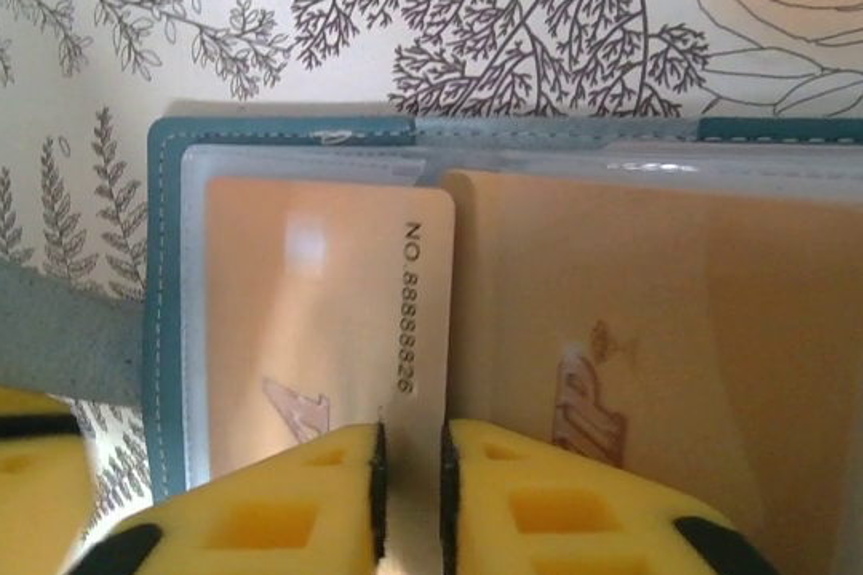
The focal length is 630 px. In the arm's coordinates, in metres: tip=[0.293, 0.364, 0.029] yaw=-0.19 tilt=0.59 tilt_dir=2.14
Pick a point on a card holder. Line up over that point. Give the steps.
Card holder: at (727, 205)
Spot straight below the gripper: (415, 451)
Offset right in the picture: about 0.042 m
Offset up in the picture: about 0.037 m
Picture right, in the arm's axes = (cos(yaw), sin(yaw)) = (cos(-0.19), sin(-0.19)) = (0.982, -0.189)
Picture up, in the arm's axes = (-sin(yaw), cos(yaw)) = (0.189, 0.982)
Move = offset right * picture right + offset up * picture up = 0.042 * (0.982, -0.189) + 0.037 * (0.189, 0.982) = (0.048, 0.028) m
Goal = tip + move = (0.293, 0.364) + (0.048, 0.028) = (0.341, 0.392) m
Distance to move = sqrt(0.048^2 + 0.028^2) = 0.056 m
Lined up already (within 0.02 m)? 0.056 >= 0.02, so no
